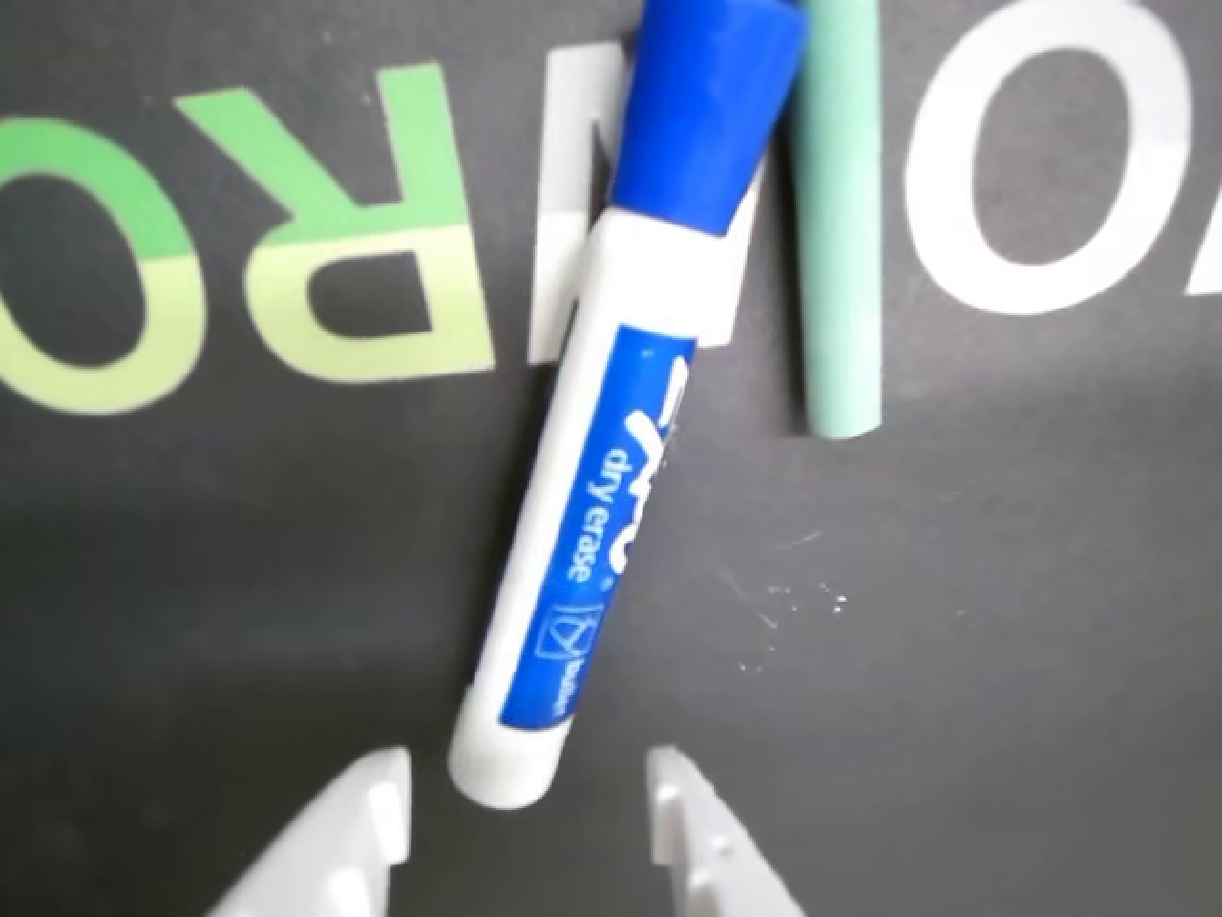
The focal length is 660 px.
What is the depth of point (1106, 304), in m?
0.10
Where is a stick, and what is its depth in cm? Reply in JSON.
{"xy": [841, 211], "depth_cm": 8.1}
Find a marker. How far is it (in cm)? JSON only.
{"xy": [596, 512], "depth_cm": 8.7}
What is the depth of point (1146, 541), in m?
0.11
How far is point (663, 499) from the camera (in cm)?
10.6
